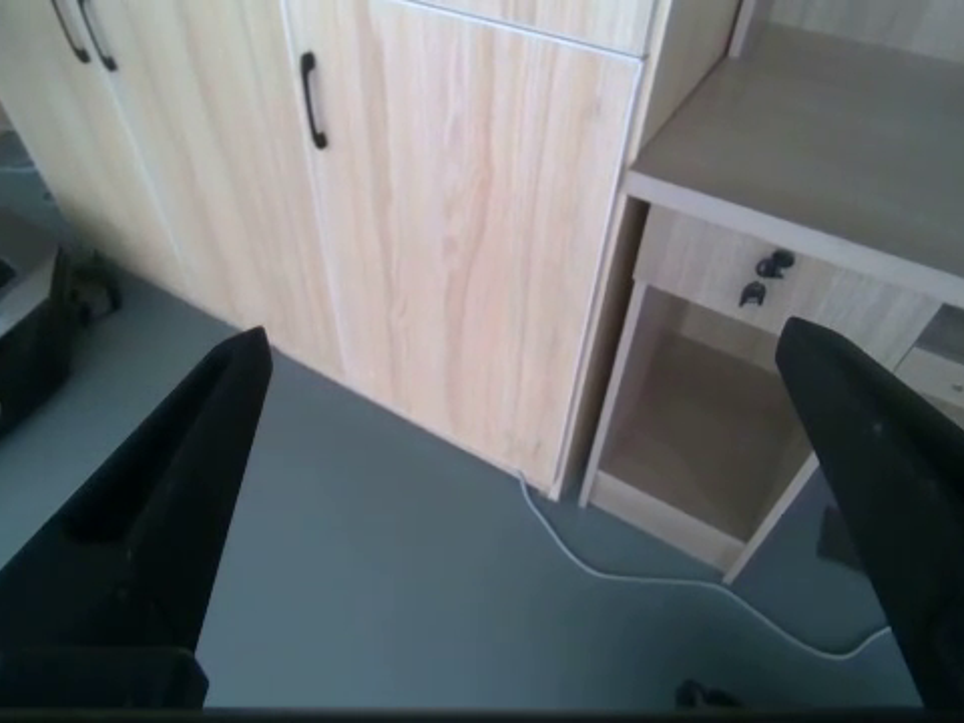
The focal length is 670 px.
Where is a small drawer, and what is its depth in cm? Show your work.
Location: (697, 260)
Opposite edges: (644, 243), (915, 338)
Span in the image = √((915 − 644)² + (338 − 243)²) = 287 px
True span ≈ 28.9 cm
Distance from the camera = focal length × true span ÷ span in the image = 670 × 28.9 ÷ 287 = 67.5 cm
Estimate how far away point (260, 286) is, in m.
1.226
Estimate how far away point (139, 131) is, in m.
1.111
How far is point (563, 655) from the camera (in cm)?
103.6
